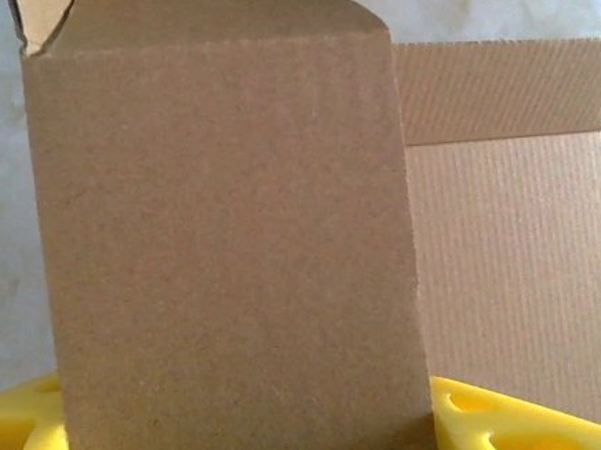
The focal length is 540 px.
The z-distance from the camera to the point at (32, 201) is 26.0 centimeters.
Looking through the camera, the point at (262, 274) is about 7.2 centimeters away.
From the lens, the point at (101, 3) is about 9.1 centimeters away.
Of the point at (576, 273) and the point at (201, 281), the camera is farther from the point at (576, 273).
